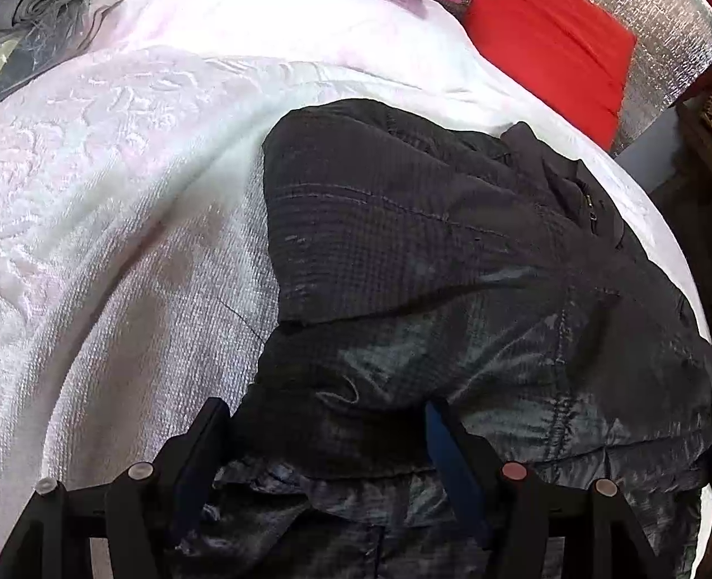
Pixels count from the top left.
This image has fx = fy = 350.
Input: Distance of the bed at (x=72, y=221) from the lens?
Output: 173 millimeters
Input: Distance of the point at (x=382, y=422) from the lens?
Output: 119 millimeters
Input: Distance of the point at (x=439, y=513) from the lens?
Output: 111 millimeters
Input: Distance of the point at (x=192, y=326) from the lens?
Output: 163 millimeters
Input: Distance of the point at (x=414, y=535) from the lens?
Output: 121 millimeters
